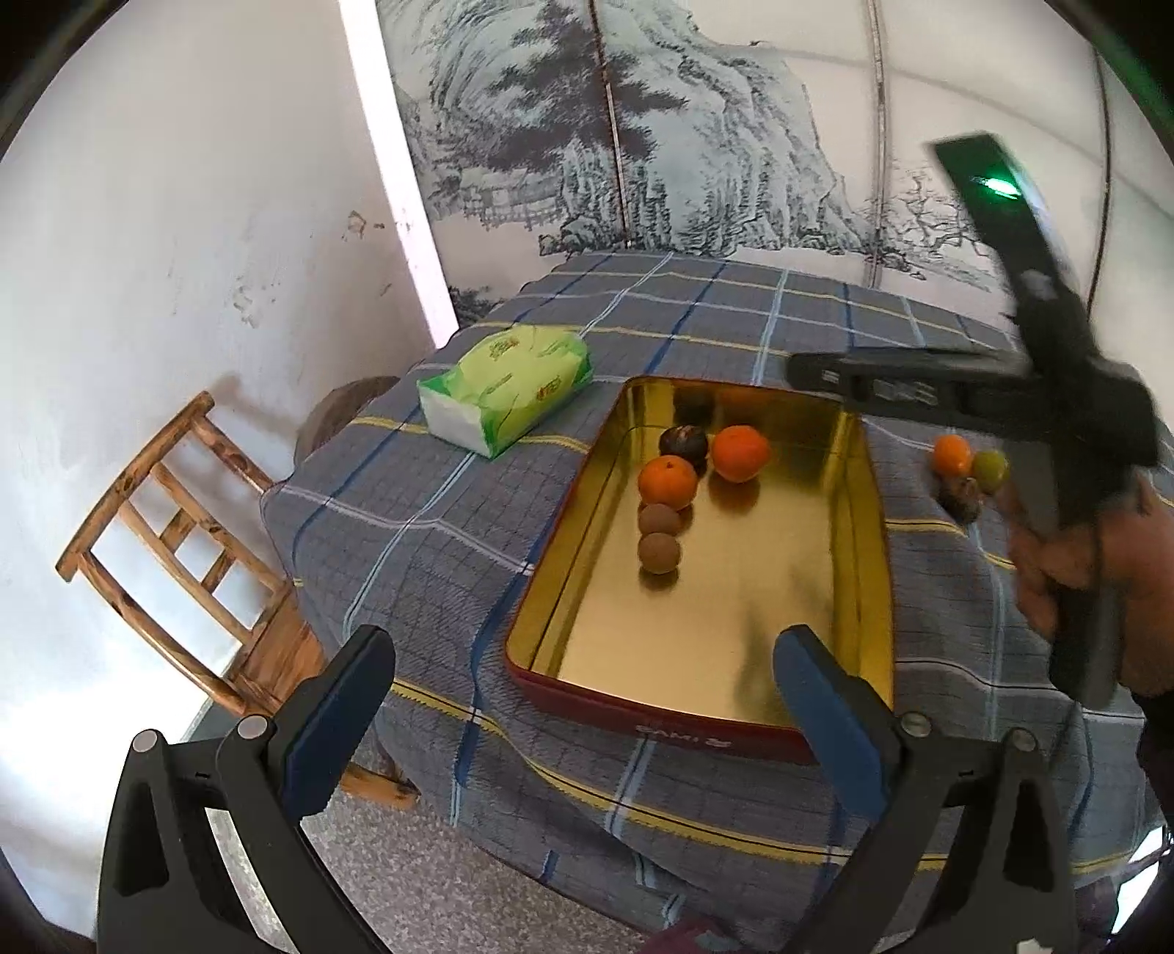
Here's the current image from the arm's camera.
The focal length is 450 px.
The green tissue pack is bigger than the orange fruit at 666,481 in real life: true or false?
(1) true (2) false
(1)

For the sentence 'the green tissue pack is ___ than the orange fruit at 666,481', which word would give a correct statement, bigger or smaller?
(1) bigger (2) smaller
(1)

